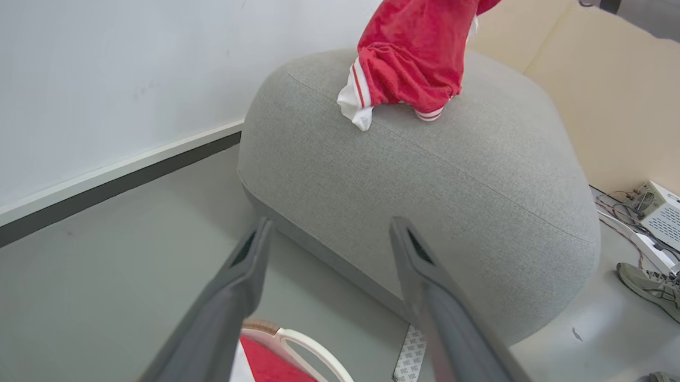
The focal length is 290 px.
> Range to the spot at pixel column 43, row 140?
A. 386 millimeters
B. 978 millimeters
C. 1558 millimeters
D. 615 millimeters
A. 386 millimeters
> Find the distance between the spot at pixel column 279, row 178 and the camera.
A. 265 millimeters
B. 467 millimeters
B. 467 millimeters
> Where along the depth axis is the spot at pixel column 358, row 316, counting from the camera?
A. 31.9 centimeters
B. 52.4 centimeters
B. 52.4 centimeters
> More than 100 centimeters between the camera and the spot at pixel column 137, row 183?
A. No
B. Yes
A. No
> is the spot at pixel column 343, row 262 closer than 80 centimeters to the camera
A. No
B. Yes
B. Yes
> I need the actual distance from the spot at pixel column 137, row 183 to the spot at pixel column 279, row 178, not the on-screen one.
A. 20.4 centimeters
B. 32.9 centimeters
B. 32.9 centimeters
